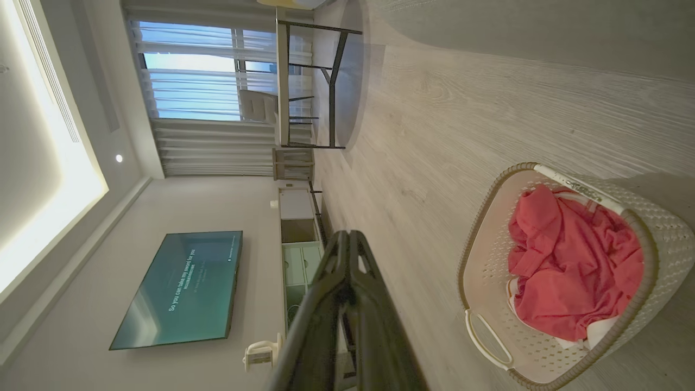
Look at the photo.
At what distance from the camera does the spot at x=68, y=269 appear? In cm, please. Spell it out.
two hundred forty centimetres
How much more distant from the viewpoint is the spot at x=155, y=221 than the spot at x=117, y=314? In cm, please. Spell it out.
one hundred eight centimetres
Of the spot at x=325, y=38 and the spot at x=115, y=103, which one is farther from the camera?
the spot at x=115, y=103
Give an estimate of the distance between the spot at x=118, y=166 and the spot at x=178, y=293. In cm, please. Spell it out.
two hundred twenty-six centimetres
